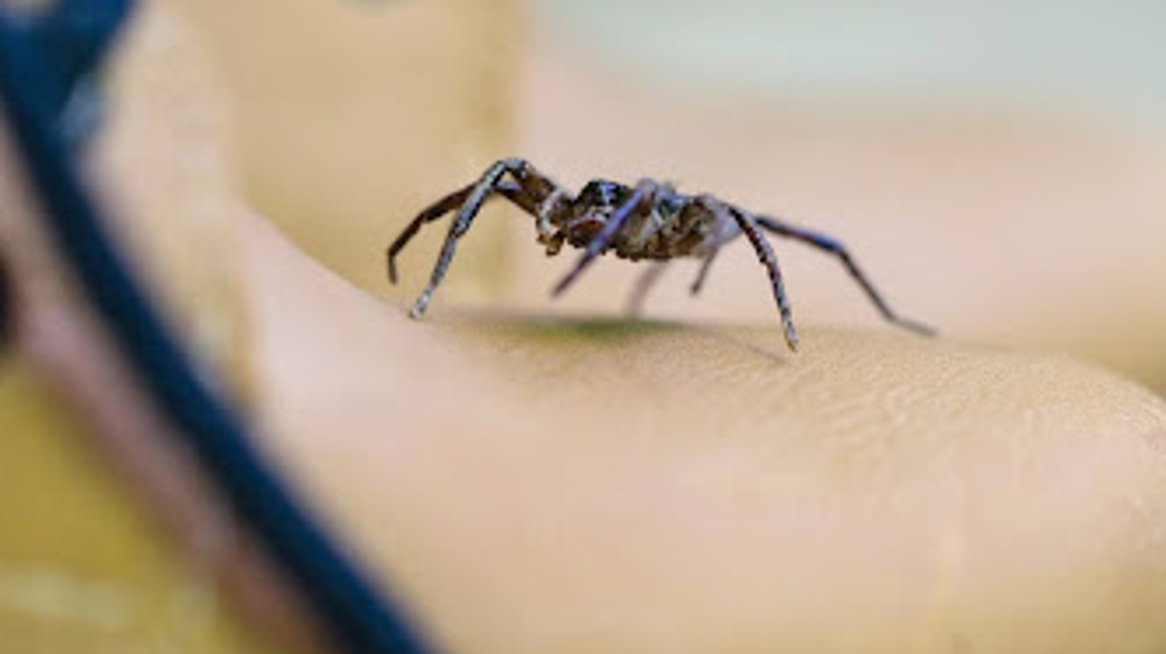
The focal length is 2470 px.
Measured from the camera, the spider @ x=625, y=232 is 21.4 cm away.
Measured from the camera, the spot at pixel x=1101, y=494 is 19.5 cm away.
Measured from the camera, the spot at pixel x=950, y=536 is 18.9 cm away.
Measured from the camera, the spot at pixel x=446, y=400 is 18.8 cm away.
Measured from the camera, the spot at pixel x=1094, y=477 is 19.6 cm away.
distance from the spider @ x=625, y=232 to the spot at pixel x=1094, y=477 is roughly 4.5 cm
